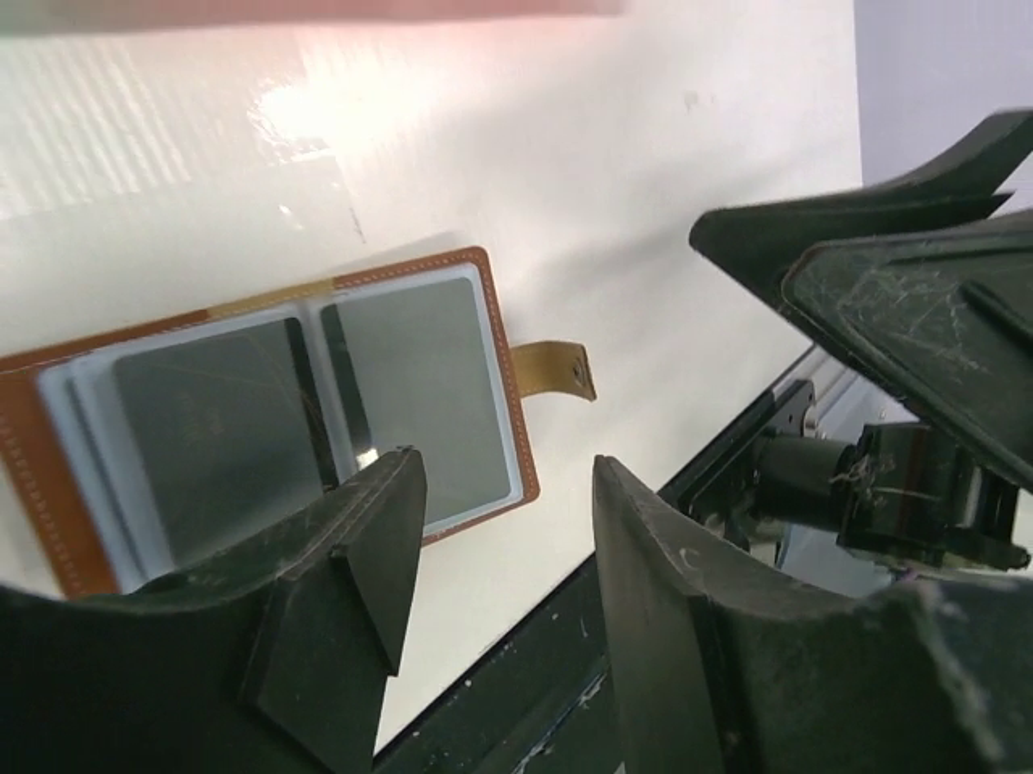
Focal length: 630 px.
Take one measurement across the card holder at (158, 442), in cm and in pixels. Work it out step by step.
Actual size ~ 15.5 cm
Edges: (19, 498), (514, 377)
Apparent size = sqrt((514 - 19)**2 + (498 - 377)**2) = 510 px
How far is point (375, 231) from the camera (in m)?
0.23
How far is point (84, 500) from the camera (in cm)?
16.6
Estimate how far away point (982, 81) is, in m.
0.51
